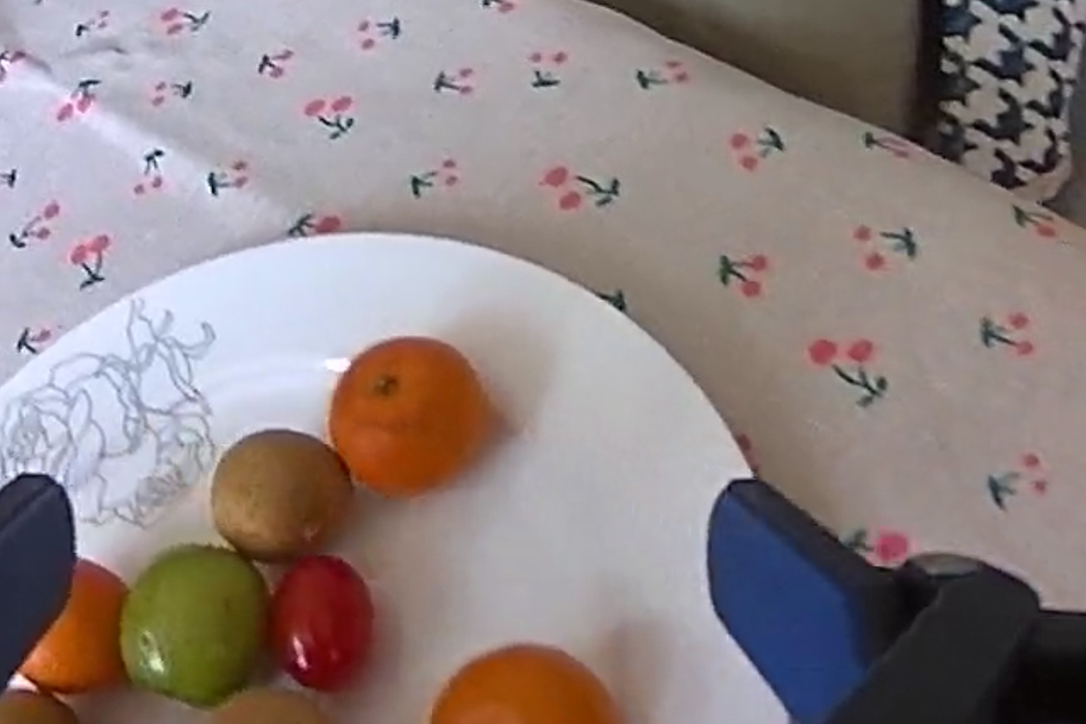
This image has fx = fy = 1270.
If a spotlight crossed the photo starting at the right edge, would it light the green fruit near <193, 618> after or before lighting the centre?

after

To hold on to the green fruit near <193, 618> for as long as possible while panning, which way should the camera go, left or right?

left

